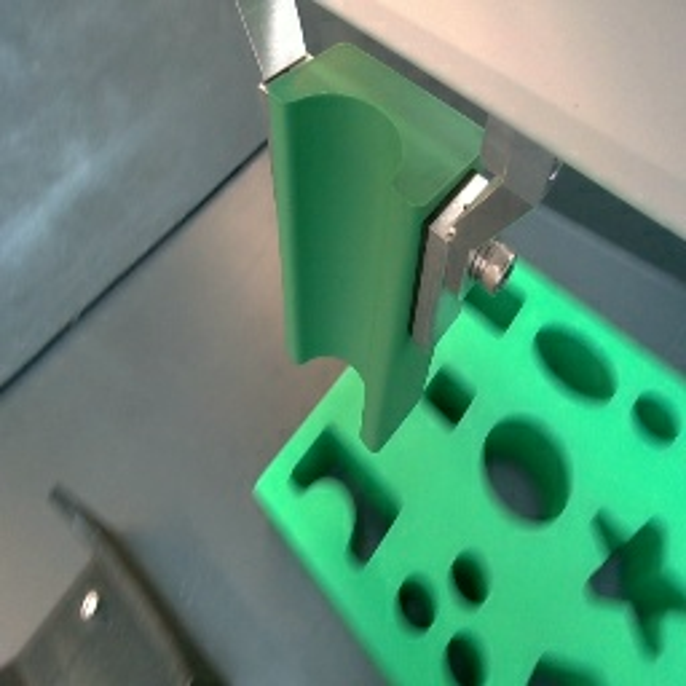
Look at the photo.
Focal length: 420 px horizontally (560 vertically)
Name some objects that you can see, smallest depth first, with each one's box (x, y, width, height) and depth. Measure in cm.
1. black metal bracket: [0, 488, 222, 198]; 26.2 cm
2. green shape sorting board: [255, 265, 431, 421]; 28.2 cm

